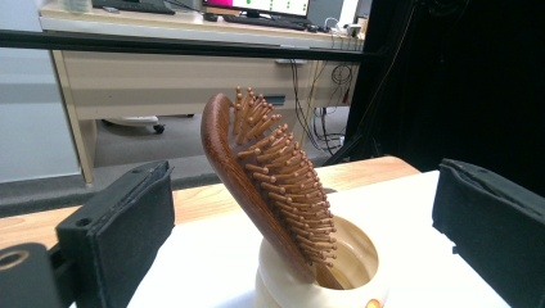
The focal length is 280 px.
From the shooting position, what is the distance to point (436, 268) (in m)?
0.34

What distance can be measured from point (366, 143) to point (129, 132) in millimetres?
1429

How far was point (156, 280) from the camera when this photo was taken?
0.28m

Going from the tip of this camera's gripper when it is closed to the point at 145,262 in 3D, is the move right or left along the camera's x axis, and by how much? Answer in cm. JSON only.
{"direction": "left", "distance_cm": 4.5}

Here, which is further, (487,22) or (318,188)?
(487,22)

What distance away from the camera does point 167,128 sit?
1861 millimetres

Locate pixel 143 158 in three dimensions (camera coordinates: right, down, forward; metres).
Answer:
(-0.705, 0.028, 1.520)

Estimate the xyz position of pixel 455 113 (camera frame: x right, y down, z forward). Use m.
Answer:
(0.844, -0.184, 1.270)

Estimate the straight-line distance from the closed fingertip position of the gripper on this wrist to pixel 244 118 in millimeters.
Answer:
43

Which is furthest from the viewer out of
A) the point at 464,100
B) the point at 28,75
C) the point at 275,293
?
the point at 464,100

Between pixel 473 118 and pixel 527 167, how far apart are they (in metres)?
0.28

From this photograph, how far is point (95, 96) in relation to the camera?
1.16 meters

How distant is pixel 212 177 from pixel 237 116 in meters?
1.37

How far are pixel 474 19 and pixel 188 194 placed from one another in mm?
1378

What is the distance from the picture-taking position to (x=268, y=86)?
4.805ft

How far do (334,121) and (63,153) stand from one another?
1.55 m

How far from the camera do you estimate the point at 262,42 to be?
131.0 cm

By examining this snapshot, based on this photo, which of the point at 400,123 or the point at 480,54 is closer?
the point at 480,54

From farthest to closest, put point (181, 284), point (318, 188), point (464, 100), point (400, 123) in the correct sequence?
point (400, 123)
point (464, 100)
point (181, 284)
point (318, 188)

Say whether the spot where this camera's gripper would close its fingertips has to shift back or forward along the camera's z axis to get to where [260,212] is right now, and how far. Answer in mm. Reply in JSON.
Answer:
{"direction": "forward", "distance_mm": 23}

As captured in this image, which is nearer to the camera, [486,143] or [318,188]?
[318,188]

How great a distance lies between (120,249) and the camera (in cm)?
6.4

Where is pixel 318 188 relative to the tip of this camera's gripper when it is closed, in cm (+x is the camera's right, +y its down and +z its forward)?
(1.6, 1.3, 4.9)

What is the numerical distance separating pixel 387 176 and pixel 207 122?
479 millimetres

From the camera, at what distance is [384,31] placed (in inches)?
49.62

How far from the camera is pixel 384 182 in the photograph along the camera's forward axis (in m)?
0.49

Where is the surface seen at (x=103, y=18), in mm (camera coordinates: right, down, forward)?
(-624, -500, 1020)
